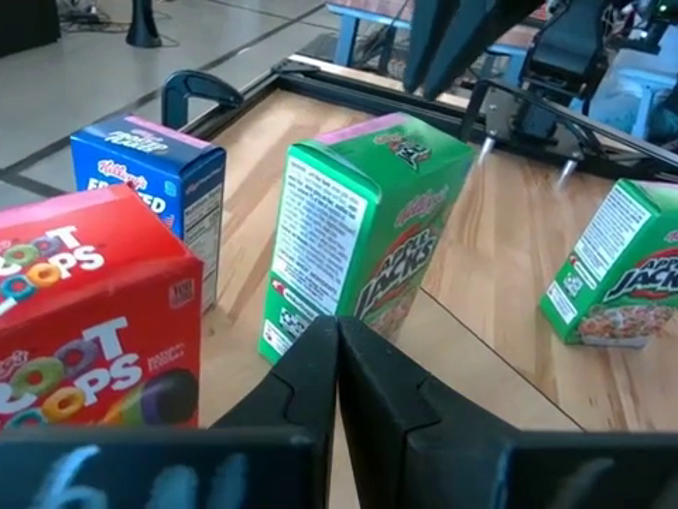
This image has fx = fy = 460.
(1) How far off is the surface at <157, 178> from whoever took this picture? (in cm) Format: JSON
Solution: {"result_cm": 22.5}
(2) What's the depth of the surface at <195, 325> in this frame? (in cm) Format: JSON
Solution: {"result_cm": 12.0}
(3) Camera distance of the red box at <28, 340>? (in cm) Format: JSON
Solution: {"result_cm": 8.6}
